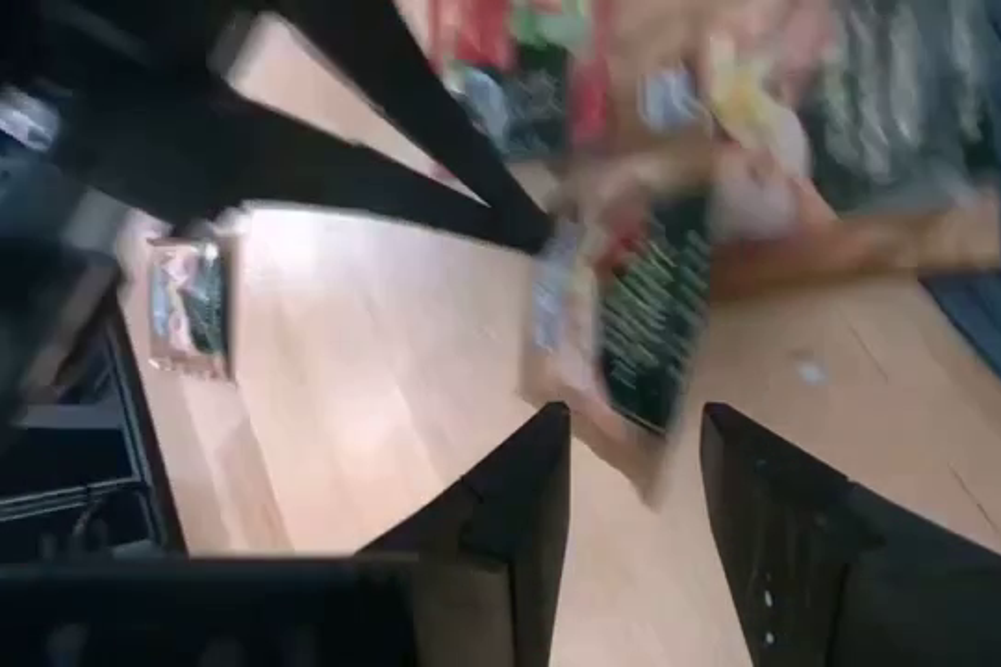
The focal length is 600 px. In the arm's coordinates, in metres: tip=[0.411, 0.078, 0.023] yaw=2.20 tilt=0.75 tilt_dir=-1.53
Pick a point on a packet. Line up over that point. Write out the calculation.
Packet: pixel (629, 334)
Where the gripper would land: (669, 431)
Offset right in the image ≈ -0.009 m
Offset up in the image ≈ 0.019 m
Image right, in the arm's axes = (cos(yaw), sin(yaw)) = (cos(2.20), sin(2.20)) = (-0.589, 0.808)
Image up, in the arm's axes = (-sin(yaw), cos(yaw)) = (-0.808, -0.589)
Move = offset right × image right + offset up × image up = -0.009 × (-0.589, 0.808) + 0.019 × (-0.808, -0.589) = (-0.010, -0.018) m
New position = tip + move = (0.411, 0.078) + (-0.010, -0.018) = (0.401, 0.060) m
Distance to move = √((-0.010)² + (-0.018)²) = 0.021 m
Already lined up (within 0.02 m)? 0.021 ≥ 0.02, so no
